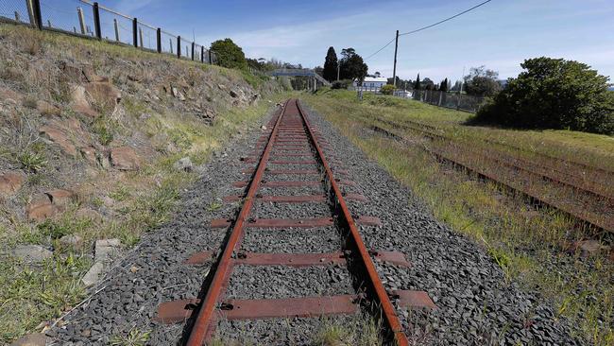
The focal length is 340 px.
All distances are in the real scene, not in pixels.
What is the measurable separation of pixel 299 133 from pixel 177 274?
9.69 meters

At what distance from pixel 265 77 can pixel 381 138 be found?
136 feet

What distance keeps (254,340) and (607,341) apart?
2.58 m

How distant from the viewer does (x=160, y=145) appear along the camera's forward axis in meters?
7.75

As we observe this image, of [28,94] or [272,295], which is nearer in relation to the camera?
[272,295]

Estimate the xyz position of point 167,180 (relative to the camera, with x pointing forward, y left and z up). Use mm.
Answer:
(6180, 2532, -129)

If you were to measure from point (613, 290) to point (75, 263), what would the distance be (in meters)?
5.19

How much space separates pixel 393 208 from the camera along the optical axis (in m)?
5.21

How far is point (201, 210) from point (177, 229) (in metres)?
0.67

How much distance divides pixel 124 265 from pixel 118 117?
15.8 feet

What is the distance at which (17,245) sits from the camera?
3436mm

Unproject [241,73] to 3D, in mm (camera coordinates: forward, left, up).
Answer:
(31281, 6040, 9169)

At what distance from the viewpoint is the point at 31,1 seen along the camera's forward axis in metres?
9.33

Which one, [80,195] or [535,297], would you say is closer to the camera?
[535,297]

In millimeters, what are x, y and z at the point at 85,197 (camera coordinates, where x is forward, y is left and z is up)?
(4629, 3016, -328)

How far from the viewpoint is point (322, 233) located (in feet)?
13.4

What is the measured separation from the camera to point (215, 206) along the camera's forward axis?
16.4 feet

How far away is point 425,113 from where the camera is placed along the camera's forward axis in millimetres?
27531

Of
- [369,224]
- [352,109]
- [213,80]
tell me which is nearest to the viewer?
[369,224]

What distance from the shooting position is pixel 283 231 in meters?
4.17

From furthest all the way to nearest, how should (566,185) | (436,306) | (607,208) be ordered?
(566,185), (607,208), (436,306)

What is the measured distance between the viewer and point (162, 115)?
9445mm

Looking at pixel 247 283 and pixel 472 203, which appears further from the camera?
pixel 472 203
